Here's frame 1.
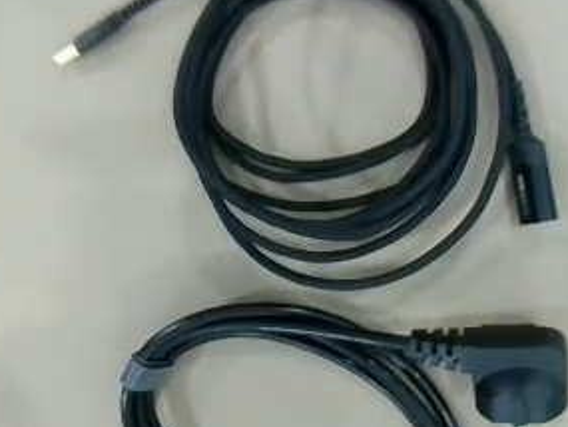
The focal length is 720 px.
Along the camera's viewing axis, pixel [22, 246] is 326 mm out.
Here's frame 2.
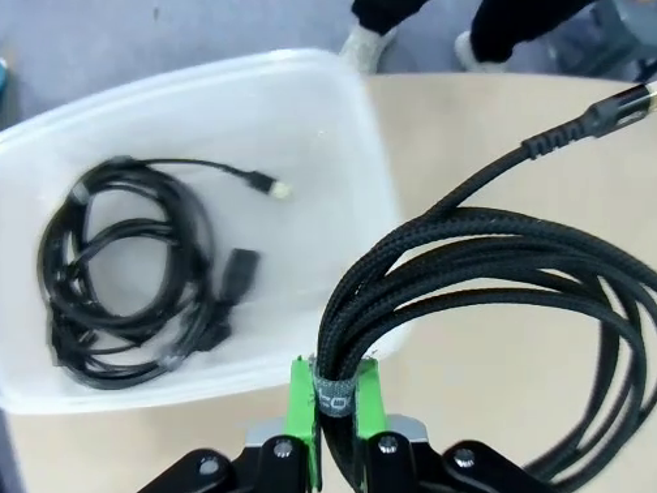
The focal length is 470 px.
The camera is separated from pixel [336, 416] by 139 mm.
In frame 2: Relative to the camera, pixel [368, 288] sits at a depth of 129 mm.
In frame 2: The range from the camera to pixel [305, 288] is 392 mm.
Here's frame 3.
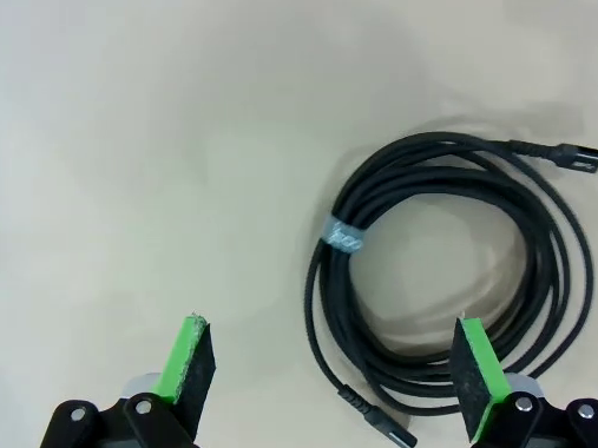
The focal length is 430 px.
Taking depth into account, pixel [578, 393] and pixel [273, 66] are 258 mm apart.
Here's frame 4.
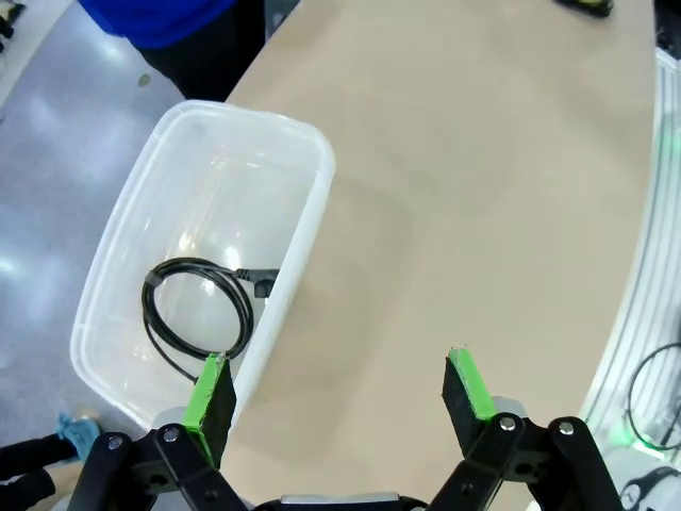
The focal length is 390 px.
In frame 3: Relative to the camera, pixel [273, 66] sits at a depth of 196 mm.
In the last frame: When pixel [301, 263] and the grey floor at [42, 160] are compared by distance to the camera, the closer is pixel [301, 263].
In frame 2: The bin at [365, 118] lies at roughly 298 mm from the camera.
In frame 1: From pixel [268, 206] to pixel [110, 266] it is 79 mm.
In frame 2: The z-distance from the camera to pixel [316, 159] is 392 mm.
